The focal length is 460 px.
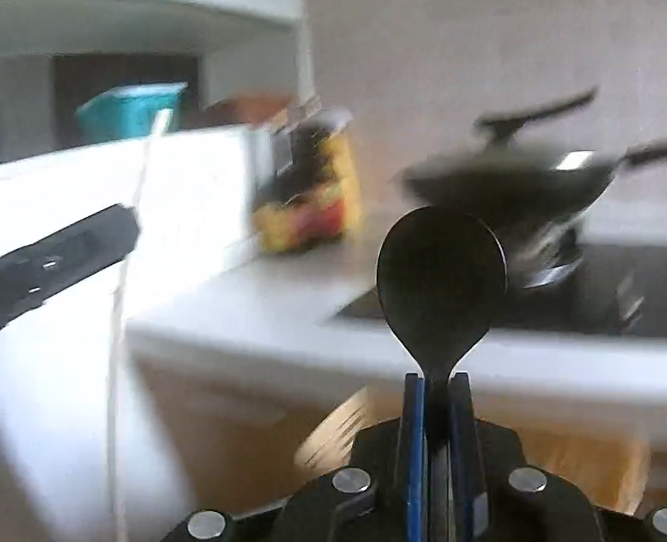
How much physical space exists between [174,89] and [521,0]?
0.69 meters

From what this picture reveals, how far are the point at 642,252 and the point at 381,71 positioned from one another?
2.112ft

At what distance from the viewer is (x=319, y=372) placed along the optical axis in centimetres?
44.4

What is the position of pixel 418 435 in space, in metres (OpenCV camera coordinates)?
(0.017, 0.035, 0.092)

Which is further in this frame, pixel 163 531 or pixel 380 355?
pixel 163 531

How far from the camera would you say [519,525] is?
0.07m

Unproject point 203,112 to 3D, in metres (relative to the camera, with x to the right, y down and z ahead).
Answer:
(-0.290, -0.332, 0.926)

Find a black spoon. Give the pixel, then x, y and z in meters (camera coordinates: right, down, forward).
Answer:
(443, 280), at (0.030, 0.002, 0.124)

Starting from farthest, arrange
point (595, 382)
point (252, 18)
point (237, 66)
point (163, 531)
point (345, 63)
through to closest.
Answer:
point (237, 66), point (345, 63), point (252, 18), point (163, 531), point (595, 382)

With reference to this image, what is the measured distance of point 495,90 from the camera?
0.82m

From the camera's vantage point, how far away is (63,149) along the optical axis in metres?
0.85

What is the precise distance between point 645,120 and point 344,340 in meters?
0.69

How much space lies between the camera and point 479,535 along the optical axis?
2.59 inches

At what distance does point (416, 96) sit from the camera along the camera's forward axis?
906mm

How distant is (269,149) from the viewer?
0.93m

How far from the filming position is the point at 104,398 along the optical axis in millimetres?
619

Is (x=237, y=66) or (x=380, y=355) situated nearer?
(x=380, y=355)

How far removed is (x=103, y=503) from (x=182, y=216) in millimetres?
481

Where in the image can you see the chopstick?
[114,392]
